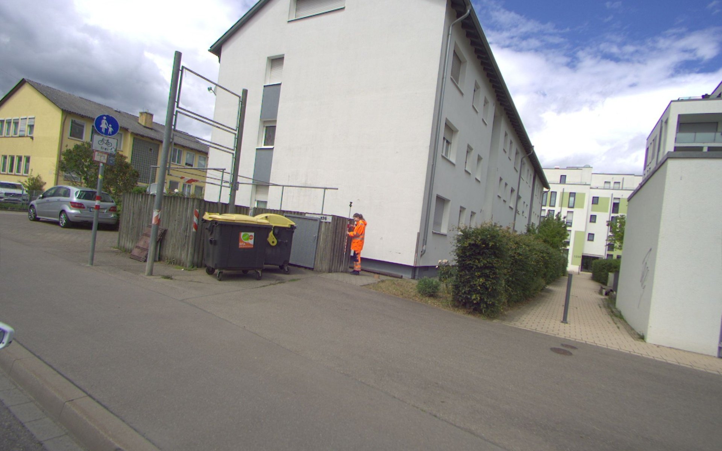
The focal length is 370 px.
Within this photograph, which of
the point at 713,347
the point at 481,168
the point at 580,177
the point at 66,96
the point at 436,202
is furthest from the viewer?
the point at 580,177

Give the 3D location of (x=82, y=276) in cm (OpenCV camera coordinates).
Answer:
(-507, 71, 672)

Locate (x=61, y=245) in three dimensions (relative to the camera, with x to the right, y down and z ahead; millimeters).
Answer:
(-8102, 261, 9984)

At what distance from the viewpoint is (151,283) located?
687cm

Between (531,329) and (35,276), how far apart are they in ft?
29.3

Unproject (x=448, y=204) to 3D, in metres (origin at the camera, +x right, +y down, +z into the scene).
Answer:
(3.44, -1.22, 14.93)

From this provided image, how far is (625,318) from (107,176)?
23.0 metres

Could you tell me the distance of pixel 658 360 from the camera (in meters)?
6.16

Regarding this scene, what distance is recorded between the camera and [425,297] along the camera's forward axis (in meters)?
8.88

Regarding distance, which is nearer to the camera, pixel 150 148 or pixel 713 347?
pixel 713 347

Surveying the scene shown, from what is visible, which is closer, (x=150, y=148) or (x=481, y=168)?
(x=481, y=168)

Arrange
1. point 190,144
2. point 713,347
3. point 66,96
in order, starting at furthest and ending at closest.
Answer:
point 190,144 → point 66,96 → point 713,347

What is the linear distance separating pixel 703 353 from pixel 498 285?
386 centimetres

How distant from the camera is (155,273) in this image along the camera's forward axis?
7.86 meters

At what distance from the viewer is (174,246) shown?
8.95m

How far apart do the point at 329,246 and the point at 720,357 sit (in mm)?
8608

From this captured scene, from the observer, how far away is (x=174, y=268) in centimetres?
875

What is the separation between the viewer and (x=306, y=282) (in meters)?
8.89

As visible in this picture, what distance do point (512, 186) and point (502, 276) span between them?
2008cm

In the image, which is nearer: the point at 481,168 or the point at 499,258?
the point at 499,258

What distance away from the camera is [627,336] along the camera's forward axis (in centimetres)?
803

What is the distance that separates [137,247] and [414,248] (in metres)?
8.02

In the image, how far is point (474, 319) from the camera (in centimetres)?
746
